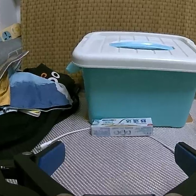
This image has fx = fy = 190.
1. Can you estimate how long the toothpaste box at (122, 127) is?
12 cm
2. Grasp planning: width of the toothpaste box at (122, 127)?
4 cm
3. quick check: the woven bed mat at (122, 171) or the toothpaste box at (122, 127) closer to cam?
the woven bed mat
